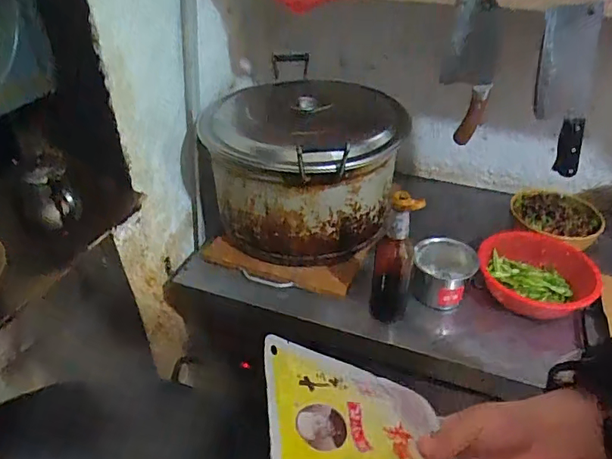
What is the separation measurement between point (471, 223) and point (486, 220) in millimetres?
42

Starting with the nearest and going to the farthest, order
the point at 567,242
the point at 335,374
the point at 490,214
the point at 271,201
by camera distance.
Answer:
1. the point at 335,374
2. the point at 271,201
3. the point at 567,242
4. the point at 490,214

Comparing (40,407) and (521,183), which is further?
(521,183)

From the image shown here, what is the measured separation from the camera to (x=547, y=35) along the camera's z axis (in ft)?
2.297

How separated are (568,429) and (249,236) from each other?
575 mm

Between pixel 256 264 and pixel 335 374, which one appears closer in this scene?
pixel 335 374

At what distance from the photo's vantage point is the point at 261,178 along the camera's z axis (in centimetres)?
76.8

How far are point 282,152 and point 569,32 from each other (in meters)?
0.465

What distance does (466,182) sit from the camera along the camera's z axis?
1.225 meters

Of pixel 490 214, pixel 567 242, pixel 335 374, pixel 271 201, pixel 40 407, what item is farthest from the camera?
pixel 490 214

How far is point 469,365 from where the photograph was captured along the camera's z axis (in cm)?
81.2

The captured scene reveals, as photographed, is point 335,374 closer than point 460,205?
Yes

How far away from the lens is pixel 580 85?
828 mm

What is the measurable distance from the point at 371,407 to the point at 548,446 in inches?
5.65

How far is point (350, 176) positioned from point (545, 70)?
14.15 inches

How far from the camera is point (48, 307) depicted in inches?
25.48

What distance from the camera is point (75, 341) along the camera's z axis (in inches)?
26.27

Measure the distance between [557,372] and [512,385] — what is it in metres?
0.439

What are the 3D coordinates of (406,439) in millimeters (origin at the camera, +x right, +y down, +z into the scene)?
(72, 150, 347)

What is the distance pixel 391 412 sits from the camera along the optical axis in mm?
358

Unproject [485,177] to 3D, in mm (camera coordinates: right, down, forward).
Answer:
(444, -129, 1203)

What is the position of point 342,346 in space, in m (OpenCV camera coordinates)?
(0.064, 0.202, 0.839)

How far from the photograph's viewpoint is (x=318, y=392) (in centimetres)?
32.9
